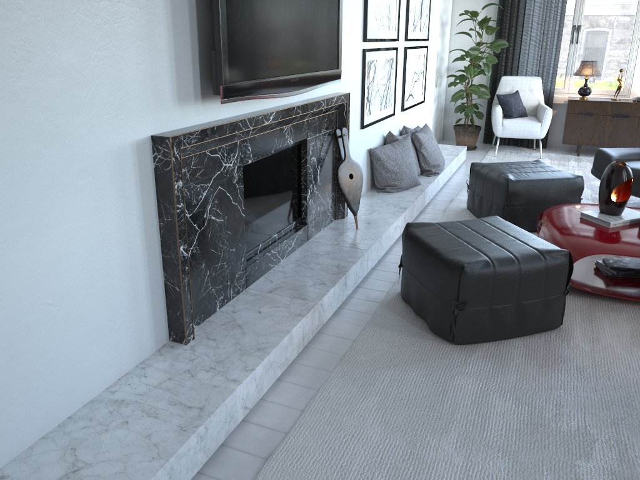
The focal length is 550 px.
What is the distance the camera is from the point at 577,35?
6091 mm

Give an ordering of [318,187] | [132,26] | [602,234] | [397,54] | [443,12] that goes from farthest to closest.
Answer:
[443,12], [397,54], [318,187], [602,234], [132,26]

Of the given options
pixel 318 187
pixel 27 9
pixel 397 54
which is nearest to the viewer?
pixel 27 9

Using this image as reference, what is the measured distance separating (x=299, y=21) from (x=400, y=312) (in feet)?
4.59

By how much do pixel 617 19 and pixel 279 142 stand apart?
16.8 ft

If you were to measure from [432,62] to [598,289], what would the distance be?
3.34 m

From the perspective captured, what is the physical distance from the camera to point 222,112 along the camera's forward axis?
86.2 inches

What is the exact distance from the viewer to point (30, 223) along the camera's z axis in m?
1.43

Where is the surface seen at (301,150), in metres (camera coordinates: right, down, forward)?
(-0.10, -0.36, 2.92)

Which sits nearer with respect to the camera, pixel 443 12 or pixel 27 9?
pixel 27 9

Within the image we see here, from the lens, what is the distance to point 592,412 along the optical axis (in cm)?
191

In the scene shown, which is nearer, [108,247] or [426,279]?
[108,247]

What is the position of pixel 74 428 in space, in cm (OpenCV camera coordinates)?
(-71, 61, 159)

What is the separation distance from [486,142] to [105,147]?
5.81 meters

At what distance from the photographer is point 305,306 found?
2.32 m

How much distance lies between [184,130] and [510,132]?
4784 mm

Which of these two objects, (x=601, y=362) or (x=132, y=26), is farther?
(x=601, y=362)

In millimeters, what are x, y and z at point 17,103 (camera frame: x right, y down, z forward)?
(-742, -280, 1356)

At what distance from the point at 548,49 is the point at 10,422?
6317 mm

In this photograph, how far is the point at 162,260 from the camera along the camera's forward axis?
1.96 metres

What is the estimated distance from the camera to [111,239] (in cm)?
171

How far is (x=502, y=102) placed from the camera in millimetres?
6060

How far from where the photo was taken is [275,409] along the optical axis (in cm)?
192
